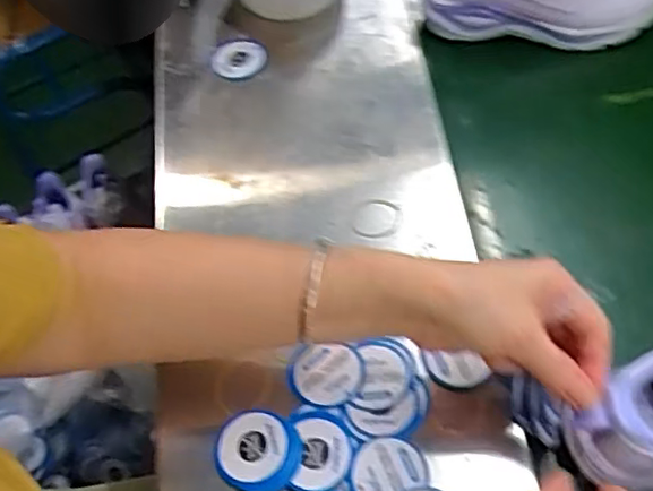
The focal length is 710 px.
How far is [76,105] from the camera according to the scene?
1.103 m

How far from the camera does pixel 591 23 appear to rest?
2.014ft

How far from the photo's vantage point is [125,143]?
43.34 inches

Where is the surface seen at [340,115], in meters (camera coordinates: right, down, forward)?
(0.011, -0.105, 0.575)

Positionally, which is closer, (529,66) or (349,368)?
(349,368)

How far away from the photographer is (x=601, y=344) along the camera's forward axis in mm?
392

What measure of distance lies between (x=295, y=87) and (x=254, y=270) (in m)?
0.247

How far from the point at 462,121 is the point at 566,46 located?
12.6 cm

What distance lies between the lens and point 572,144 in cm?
59.2

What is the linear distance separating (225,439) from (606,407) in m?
0.229

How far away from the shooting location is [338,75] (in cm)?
60.7

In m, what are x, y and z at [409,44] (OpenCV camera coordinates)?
(0.074, -0.180, 0.640)

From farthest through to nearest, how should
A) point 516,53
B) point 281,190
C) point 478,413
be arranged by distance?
point 516,53, point 281,190, point 478,413

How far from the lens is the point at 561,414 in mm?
454

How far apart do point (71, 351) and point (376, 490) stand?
0.201 meters

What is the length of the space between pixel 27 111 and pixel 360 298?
898 mm

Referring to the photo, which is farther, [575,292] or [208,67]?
[208,67]

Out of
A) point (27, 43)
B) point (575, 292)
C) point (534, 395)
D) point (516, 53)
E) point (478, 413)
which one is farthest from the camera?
point (27, 43)

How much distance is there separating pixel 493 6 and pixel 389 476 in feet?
1.335

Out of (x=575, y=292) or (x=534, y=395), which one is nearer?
(x=575, y=292)

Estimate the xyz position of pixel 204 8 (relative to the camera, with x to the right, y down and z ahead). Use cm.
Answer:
(-11.1, -21.5, 65.0)

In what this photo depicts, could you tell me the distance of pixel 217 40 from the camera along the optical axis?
2.082 feet

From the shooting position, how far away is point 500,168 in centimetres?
58.7
